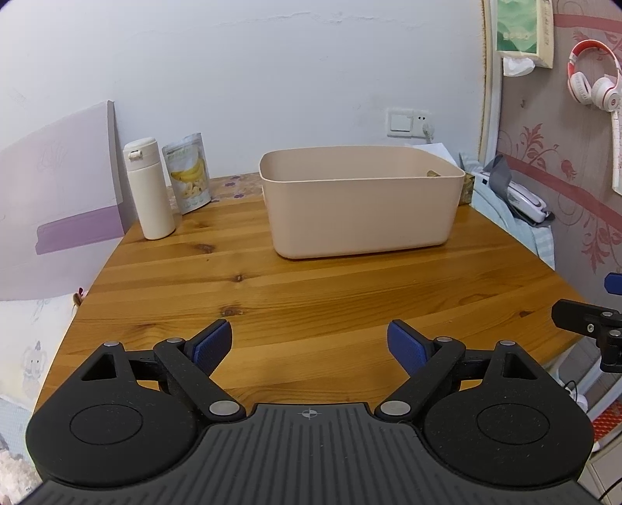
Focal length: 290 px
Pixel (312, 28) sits 60.5 centimeters from the camera.
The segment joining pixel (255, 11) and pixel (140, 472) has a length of 85.8 centimeters.
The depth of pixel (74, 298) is 56.9 centimeters.
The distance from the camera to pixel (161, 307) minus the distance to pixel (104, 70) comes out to -20.0 centimeters.
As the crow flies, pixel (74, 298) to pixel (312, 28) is 95.4 centimeters.
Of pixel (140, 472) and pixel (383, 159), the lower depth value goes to pixel (140, 472).
